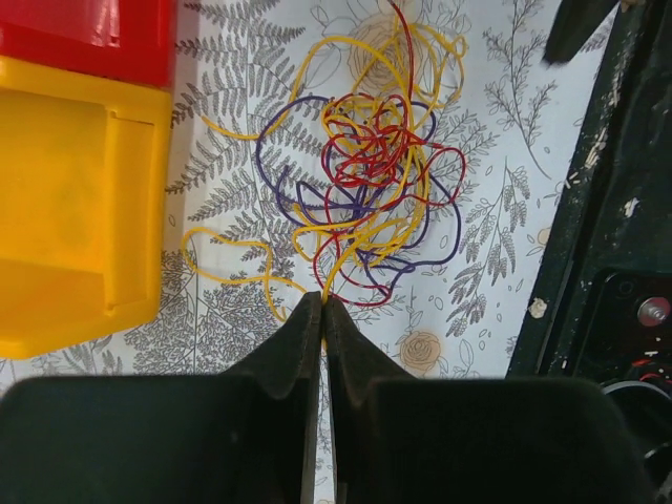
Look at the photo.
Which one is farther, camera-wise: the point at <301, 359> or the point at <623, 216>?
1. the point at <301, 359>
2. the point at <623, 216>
2
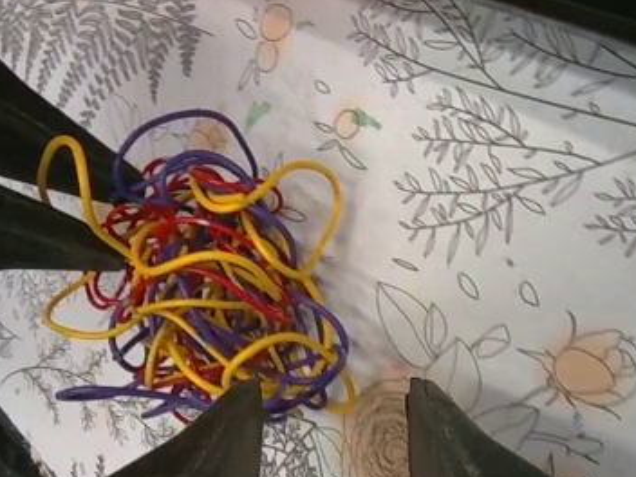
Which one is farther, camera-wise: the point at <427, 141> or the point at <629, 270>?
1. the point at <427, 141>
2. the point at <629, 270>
1
